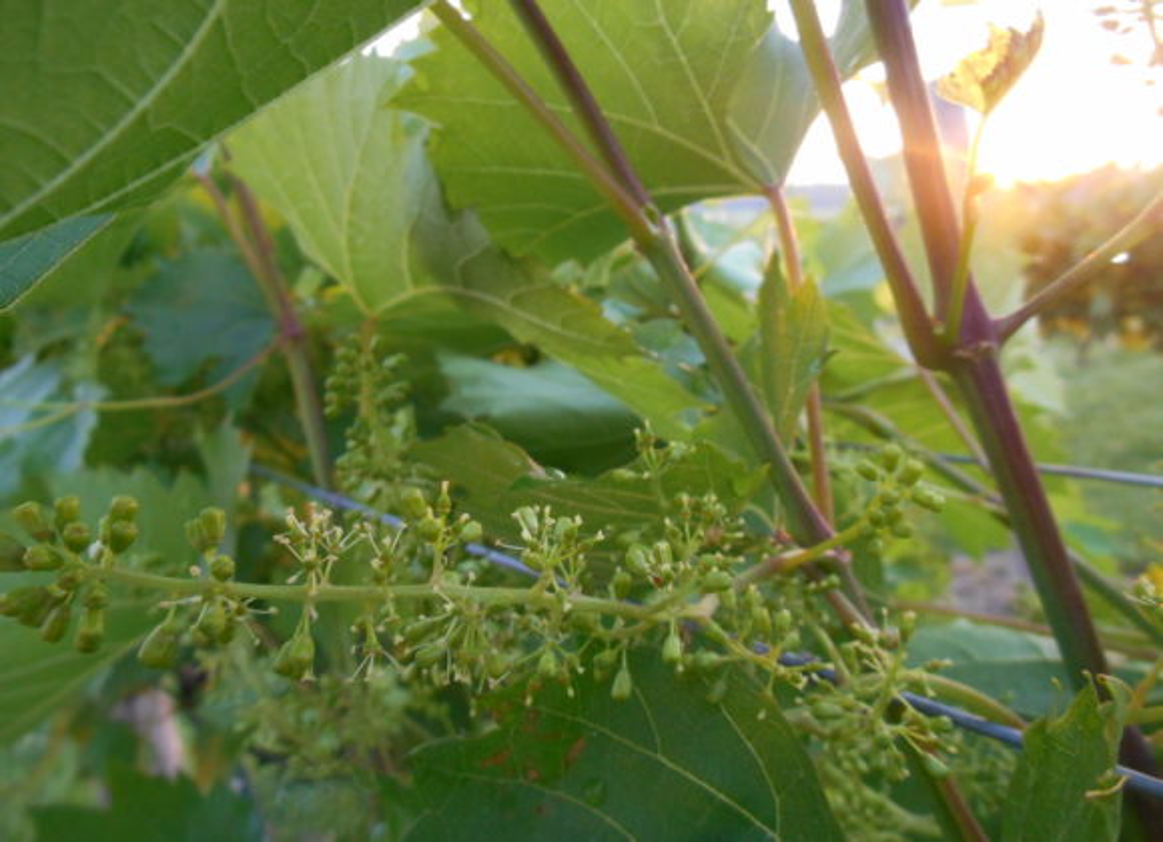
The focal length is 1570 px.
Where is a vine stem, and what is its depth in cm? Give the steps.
Position in the image: (371, 592)
Endpoints: (91, 572), (652, 612)
Size in the image = √((652 - 91)² + (612 - 572)²) = 562 px
Physical size ≈ 7.1 cm
Depth = focal length × physical size / size in the image = 1570 × 7.1 / 562 = 19.8 cm
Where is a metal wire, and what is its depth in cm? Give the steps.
Position in the image: (789, 658)
Endpoints: (251, 466), (1157, 786)
Size in the image = √((1157 - 251)² + (786 - 466)²) = 961 px
Physical size ≈ 13.9 cm
Depth = focal length × physical size / size in the image = 1570 × 13.9 / 961 = 22.7 cm
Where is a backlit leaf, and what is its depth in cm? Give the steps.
Position in the image: (993, 67)
Endpoints: (951, 101), (1043, 25)
Size in the image = √((1043 - 951)² + (101 - 25)²) = 119 px
Physical size ≈ 1.7 cm
Depth = focal length × physical size / size in the image = 1570 × 1.7 / 119 = 22.4 cm
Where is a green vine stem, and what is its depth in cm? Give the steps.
Position in the image: (813, 393)
Endpoints: (777, 185), (829, 522)
Size in the image = √((829 - 777)² + (522 - 185)²) = 341 px
Physical size ≈ 6.2 cm
Depth = focal length × physical size / size in the image = 1570 × 6.2 / 341 = 28.5 cm
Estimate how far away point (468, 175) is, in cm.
28.9
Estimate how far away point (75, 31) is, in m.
0.18
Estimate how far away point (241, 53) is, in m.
0.20
